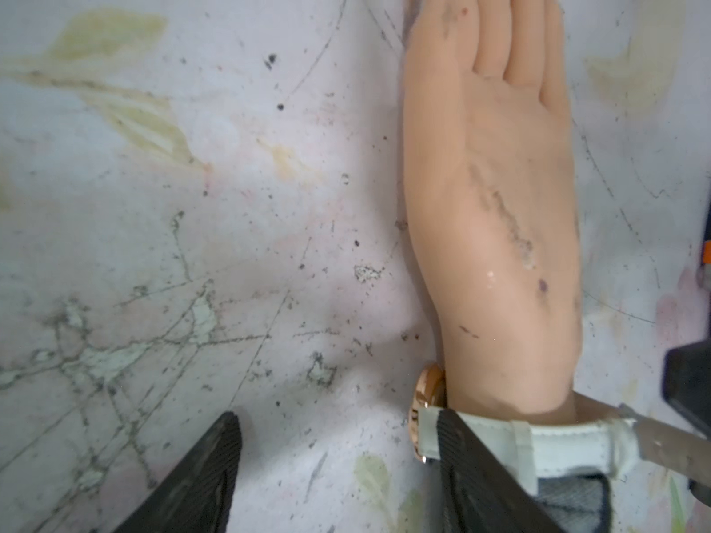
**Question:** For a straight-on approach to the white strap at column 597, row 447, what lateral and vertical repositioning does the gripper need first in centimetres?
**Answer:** 8.6 centimetres right / 0.8 centimetres down.

